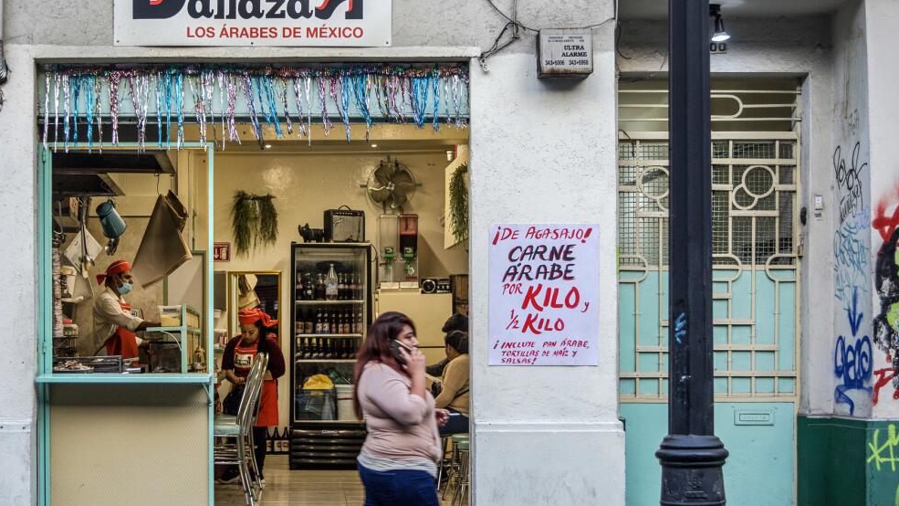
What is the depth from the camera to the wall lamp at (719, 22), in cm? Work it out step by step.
Opposite edges: (718, 3), (720, 44)
Real span across the line of sight ~ 29.6 cm
Span in pixels = sqrt((720 - 718)**2 + (44 - 3)**2) = 41 px
Focal length ~ 1210 px
Distance = focal length * real span / span in pixels = 1210 * 29.6 / 41 = 873.6 cm
